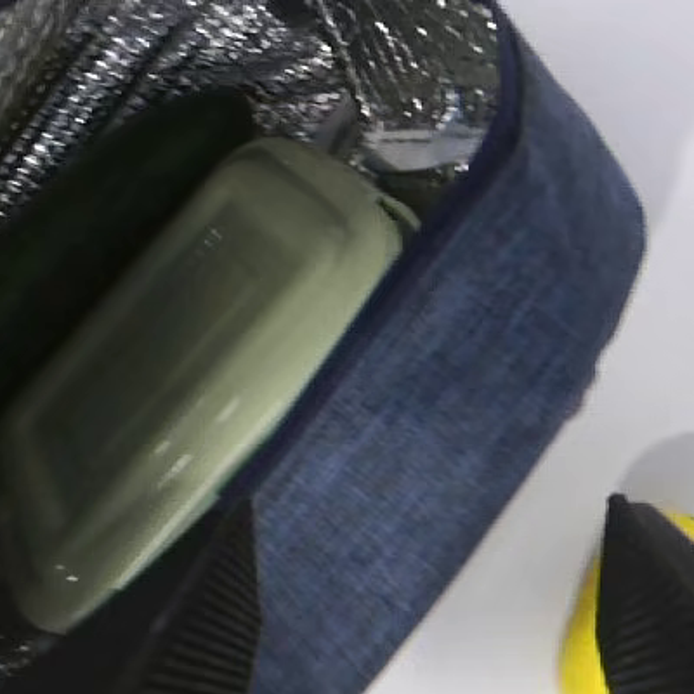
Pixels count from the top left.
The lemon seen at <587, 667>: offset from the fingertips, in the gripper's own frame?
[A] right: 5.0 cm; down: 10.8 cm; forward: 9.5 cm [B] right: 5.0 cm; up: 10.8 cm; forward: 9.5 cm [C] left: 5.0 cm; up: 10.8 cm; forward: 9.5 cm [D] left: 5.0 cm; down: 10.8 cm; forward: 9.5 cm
[A] right: 5.0 cm; down: 10.8 cm; forward: 9.5 cm
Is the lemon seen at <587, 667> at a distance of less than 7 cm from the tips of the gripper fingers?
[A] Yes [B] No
[B] No
